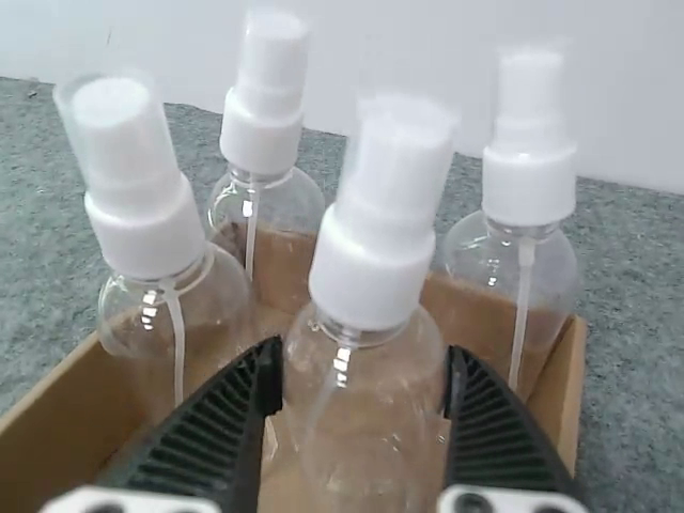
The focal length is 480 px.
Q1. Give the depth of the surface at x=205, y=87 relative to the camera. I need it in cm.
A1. The z-distance from the camera to the surface at x=205, y=87 is 39.2 cm.

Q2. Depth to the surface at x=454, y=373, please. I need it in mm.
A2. The surface at x=454, y=373 is at a depth of 112 mm.

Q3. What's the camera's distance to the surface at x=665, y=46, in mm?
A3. The camera sees the surface at x=665, y=46 at a depth of 272 mm.

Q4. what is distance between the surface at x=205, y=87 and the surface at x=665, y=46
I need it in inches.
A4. The vector from the surface at x=205, y=87 to the surface at x=665, y=46 has a length of 12.6 in.

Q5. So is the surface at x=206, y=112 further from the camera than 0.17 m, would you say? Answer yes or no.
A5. Yes.

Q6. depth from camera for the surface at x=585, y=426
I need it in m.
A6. The surface at x=585, y=426 lies at roughly 0.206 m from the camera.

